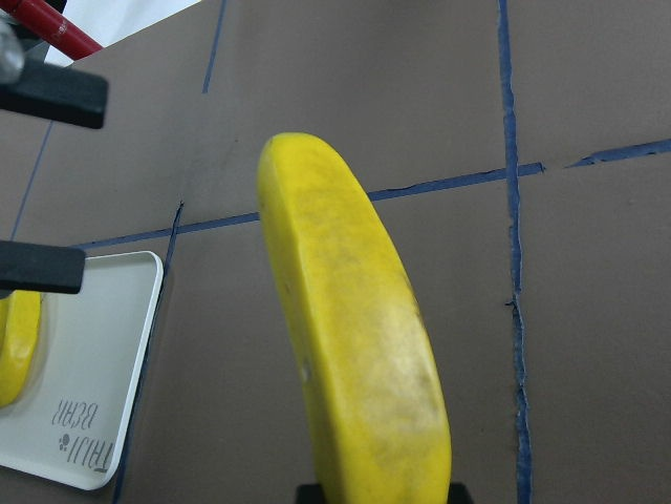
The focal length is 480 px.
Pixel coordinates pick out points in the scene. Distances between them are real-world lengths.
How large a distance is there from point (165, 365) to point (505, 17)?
49.5cm

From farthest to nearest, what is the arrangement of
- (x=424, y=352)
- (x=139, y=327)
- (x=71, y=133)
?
(x=71, y=133)
(x=139, y=327)
(x=424, y=352)

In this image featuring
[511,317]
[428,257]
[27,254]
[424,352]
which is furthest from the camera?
[428,257]

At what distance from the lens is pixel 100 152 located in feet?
2.500

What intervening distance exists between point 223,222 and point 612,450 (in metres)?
0.429

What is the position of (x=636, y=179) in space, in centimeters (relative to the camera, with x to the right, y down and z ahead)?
(21.8, -5.2, 35.2)

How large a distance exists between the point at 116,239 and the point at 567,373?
22.37 inches

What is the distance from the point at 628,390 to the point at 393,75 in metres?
0.359

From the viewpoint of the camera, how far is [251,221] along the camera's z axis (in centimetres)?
53.9

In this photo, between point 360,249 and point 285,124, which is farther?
point 285,124

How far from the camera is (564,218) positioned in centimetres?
36.7

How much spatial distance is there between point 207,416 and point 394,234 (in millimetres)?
254

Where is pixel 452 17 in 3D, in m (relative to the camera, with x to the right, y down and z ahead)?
(0.117, -0.237, 0.492)

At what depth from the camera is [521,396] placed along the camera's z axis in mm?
340

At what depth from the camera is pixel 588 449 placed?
31.0 cm

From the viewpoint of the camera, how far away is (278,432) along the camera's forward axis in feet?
1.407

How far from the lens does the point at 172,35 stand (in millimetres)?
774

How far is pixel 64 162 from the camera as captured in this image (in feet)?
2.665

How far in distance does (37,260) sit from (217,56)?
546 millimetres

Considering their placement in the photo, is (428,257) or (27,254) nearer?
(27,254)

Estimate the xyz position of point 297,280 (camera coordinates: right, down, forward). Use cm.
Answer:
(-1.1, 0.9, 13.5)

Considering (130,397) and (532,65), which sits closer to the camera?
(532,65)

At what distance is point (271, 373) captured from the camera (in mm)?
454
